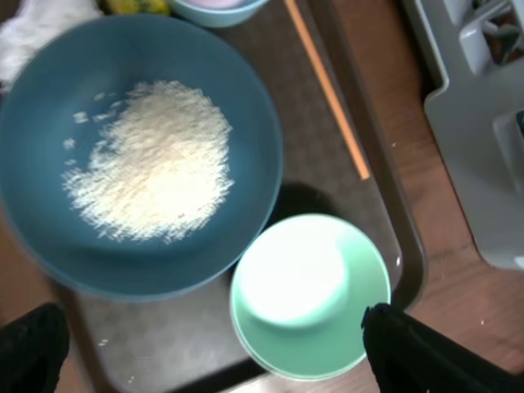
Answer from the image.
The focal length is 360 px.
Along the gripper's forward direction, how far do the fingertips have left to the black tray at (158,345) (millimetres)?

138 mm

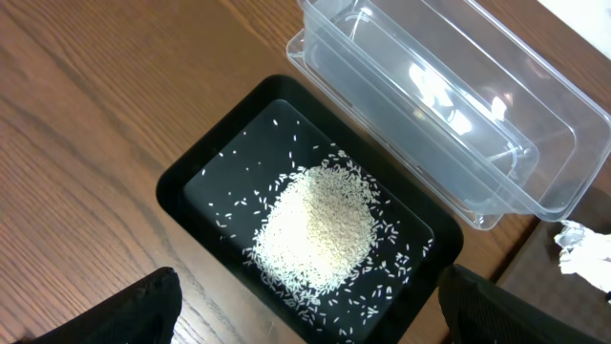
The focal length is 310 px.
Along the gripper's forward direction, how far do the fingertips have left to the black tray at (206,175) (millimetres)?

229 mm

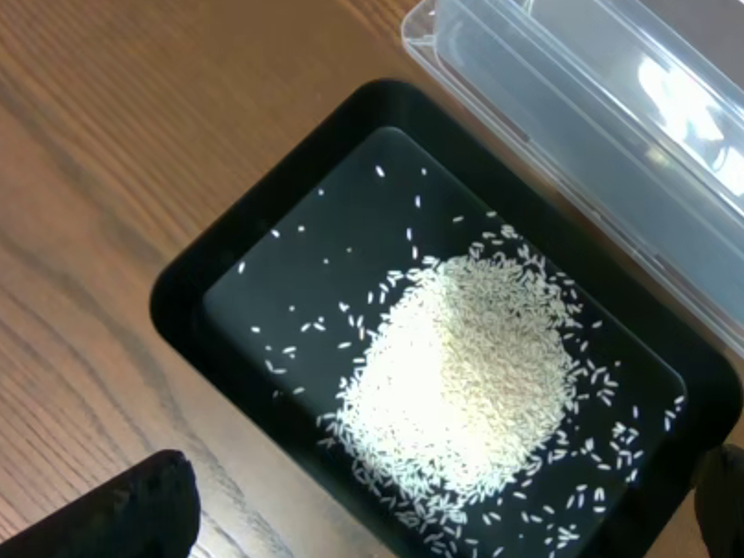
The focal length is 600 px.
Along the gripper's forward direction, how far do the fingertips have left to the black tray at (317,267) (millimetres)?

235 mm

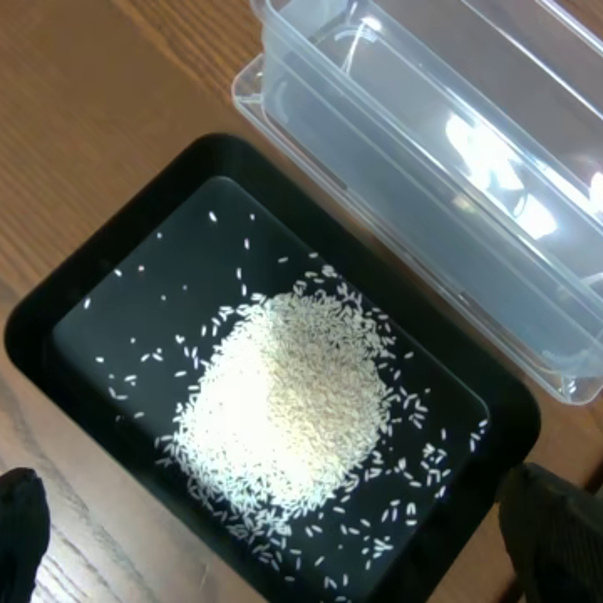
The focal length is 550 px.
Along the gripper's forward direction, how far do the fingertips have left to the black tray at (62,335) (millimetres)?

219 mm

